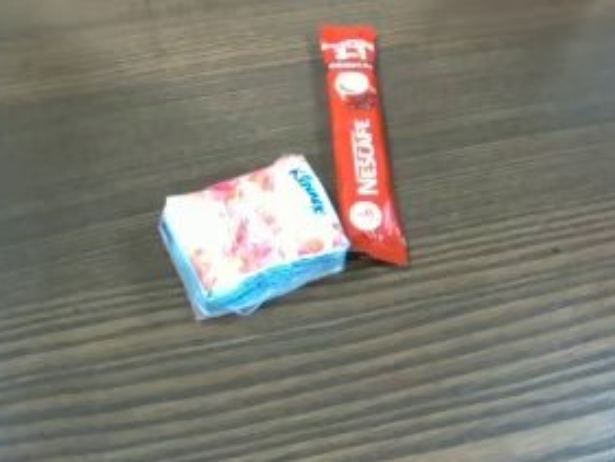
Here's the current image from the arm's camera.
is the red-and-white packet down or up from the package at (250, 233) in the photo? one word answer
Up.
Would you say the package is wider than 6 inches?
No.
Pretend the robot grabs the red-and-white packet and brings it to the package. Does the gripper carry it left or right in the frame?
Left.
